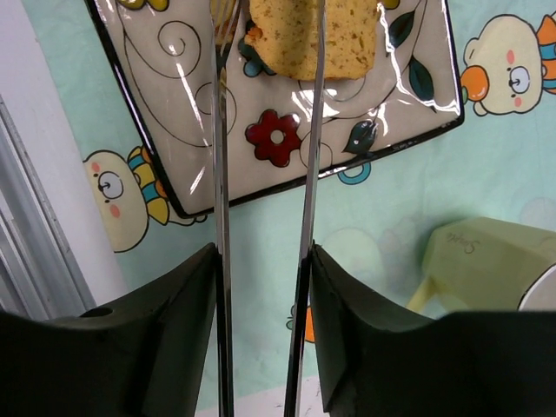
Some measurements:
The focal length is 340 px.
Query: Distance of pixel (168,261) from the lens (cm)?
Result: 25.5 centimetres
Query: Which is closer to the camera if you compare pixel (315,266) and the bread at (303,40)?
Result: pixel (315,266)
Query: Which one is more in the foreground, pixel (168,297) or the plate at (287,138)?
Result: pixel (168,297)
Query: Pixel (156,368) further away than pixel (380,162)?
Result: no
